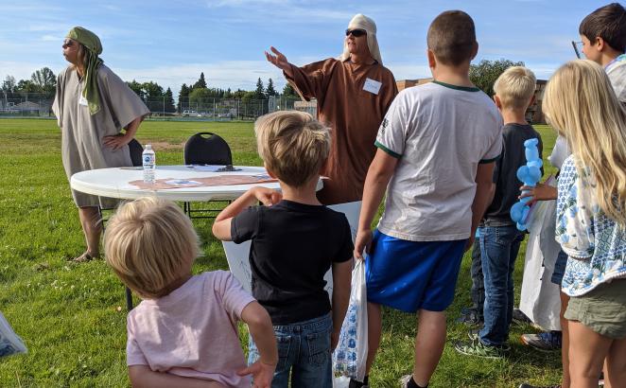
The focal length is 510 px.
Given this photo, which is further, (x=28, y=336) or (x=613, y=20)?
(x=28, y=336)

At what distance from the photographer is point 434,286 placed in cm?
238

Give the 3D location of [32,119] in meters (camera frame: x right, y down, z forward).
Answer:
(-23.47, -6.21, 42.69)

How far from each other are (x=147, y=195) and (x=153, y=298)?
1.55m

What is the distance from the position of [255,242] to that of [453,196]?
1010 millimetres

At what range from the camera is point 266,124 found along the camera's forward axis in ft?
5.72

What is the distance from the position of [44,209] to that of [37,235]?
125 centimetres

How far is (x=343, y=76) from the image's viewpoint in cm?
327

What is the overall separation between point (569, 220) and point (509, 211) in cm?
107

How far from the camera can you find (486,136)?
7.32 ft

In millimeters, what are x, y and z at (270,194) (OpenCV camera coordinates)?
(-157, 2, 1901)

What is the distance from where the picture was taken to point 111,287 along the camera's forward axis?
3949 mm

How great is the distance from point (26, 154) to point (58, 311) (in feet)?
39.4

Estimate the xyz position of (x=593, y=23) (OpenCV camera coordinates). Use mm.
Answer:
(1392, -847, 2531)

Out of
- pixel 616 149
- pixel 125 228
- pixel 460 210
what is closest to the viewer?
pixel 125 228

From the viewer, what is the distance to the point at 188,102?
2069 inches

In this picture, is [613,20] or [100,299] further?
[100,299]

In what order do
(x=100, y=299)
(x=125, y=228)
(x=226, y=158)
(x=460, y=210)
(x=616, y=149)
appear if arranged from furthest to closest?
1. (x=226, y=158)
2. (x=100, y=299)
3. (x=460, y=210)
4. (x=616, y=149)
5. (x=125, y=228)

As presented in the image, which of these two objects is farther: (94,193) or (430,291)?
(94,193)

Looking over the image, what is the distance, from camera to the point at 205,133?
5.05 meters

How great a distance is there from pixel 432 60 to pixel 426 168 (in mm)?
484

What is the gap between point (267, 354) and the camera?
1485mm

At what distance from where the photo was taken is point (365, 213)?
91.6 inches
